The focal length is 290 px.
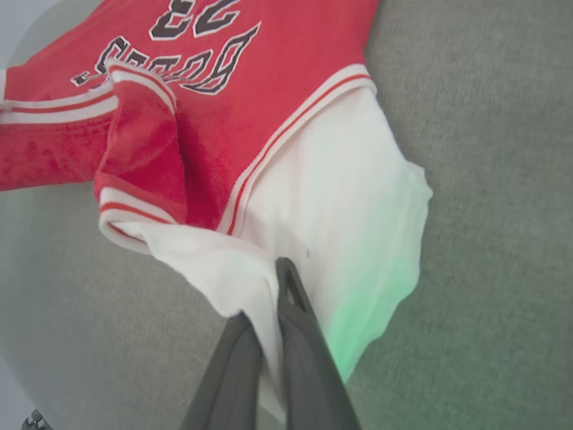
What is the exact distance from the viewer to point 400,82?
0.166 metres

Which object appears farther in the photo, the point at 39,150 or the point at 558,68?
the point at 39,150

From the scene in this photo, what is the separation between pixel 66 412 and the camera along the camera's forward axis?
20.4 centimetres

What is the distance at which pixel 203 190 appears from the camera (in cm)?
17.3

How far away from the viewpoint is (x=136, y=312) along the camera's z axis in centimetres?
19.1

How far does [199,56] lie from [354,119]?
0.128 metres

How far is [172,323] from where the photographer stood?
179 mm

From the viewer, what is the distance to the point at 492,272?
12.9cm

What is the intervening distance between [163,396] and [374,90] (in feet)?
0.692

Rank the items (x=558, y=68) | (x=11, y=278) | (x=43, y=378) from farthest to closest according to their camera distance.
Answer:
1. (x=11, y=278)
2. (x=43, y=378)
3. (x=558, y=68)

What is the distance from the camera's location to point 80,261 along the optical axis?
0.223 metres

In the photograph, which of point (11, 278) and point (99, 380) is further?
point (11, 278)

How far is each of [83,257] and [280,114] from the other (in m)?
0.191

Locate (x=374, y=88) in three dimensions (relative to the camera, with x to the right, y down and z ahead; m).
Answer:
(0.045, -0.064, 0.153)

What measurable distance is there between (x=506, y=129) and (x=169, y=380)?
225 mm

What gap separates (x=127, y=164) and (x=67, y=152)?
0.344ft

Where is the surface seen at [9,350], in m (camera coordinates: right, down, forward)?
(-0.256, 0.126, 0.249)

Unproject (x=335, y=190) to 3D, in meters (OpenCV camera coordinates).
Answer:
(0.022, -0.011, 0.138)

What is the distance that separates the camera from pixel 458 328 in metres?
0.128

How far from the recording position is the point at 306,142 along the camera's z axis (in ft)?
0.506

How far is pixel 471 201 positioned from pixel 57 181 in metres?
0.274

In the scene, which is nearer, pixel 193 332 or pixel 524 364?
pixel 524 364

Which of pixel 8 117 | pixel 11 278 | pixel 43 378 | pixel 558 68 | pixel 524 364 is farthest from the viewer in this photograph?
pixel 11 278
